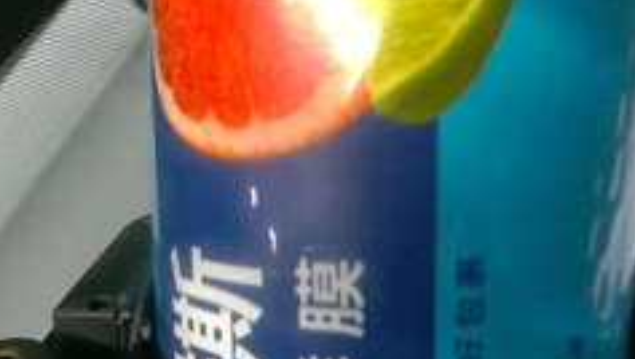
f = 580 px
Prompt: In this picture, how far from the camera is the box located at (397,223)? Answer in a sentence.
Response: The range from the camera to the box located at (397,223) is 52 millimetres.

Prompt: Distance, the box located at (397,223) to the spot at (296,218)? Reply in plain English.
Response: Straight-line distance, the box located at (397,223) to the spot at (296,218): 9 millimetres.

Prompt: Does the spot at (255,38) lie farther from the camera than the spot at (1,100)?
Response: no

Prompt: Let me know the depth of the spot at (296,218). Answer in a sentence.
Response: The picture puts the spot at (296,218) at a depth of 53 millimetres.

Prompt: How far back from the lens is the spot at (204,226)? Tell me briefly.
Response: The spot at (204,226) sits 58 millimetres from the camera.

